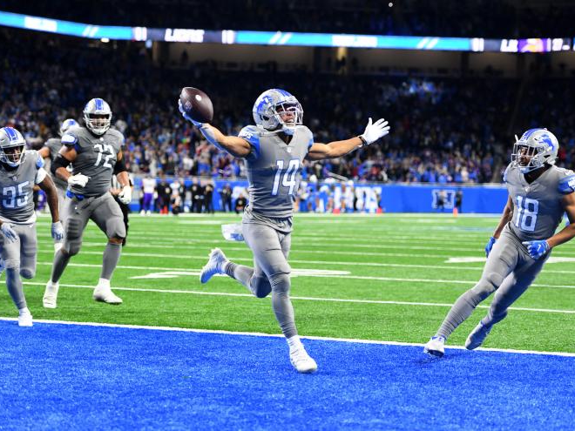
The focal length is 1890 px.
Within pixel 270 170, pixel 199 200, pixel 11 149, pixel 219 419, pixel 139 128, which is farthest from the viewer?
pixel 139 128

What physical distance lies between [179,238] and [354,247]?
5.00m

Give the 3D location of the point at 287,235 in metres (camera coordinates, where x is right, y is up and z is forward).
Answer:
(0.00, -0.14, 12.85)

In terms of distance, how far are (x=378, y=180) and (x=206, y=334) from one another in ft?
206

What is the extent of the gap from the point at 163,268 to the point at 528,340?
11.8 metres

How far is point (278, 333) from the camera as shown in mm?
15055

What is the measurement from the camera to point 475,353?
43.8 feet

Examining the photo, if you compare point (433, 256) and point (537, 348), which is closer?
point (537, 348)

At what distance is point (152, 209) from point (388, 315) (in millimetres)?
47669

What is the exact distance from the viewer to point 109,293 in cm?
1801

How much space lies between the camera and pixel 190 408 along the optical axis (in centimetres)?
971

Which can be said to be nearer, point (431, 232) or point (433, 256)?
point (433, 256)

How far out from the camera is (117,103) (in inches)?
3124

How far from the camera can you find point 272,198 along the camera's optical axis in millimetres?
12664

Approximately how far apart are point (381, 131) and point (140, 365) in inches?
116

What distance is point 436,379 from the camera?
11.5m

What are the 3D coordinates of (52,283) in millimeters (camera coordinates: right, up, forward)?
(-2231, -646, 17980)

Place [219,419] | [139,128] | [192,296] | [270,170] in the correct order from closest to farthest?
1. [219,419]
2. [270,170]
3. [192,296]
4. [139,128]

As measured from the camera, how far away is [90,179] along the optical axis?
18168 millimetres

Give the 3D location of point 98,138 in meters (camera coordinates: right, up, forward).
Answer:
(-1.82, 0.74, 18.29)

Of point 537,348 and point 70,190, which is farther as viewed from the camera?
point 70,190

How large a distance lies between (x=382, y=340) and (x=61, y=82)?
6572 cm

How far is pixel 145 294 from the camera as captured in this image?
20.0 meters
